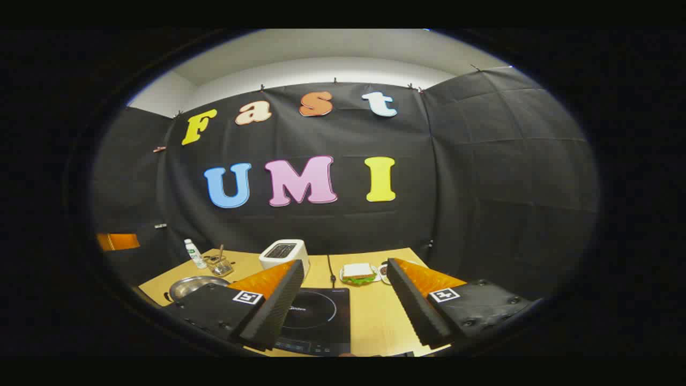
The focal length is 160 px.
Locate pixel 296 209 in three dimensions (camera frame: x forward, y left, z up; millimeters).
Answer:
(806, 238, -23)

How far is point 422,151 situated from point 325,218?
688 mm

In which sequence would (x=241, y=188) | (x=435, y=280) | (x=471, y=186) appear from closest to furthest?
(x=435, y=280) < (x=471, y=186) < (x=241, y=188)

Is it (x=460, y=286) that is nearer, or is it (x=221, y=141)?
(x=460, y=286)

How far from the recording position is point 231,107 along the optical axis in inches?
23.60

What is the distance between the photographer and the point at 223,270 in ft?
1.649

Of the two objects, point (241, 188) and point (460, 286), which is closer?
point (460, 286)

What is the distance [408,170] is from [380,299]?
2.349 ft

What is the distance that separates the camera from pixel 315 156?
764 mm

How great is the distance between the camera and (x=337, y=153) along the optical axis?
768mm

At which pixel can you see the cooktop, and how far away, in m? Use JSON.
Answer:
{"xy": [316, 320], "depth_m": 0.285}

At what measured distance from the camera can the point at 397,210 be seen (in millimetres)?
840

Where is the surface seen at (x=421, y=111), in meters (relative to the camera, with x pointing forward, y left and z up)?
(0.740, -0.489, 0.669)

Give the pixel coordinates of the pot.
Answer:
[193, 286]

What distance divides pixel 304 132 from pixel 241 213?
613mm

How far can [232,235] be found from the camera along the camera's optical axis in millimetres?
802

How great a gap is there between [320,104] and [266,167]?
49.5 cm

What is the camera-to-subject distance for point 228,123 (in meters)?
0.637

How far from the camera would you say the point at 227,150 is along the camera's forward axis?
694mm
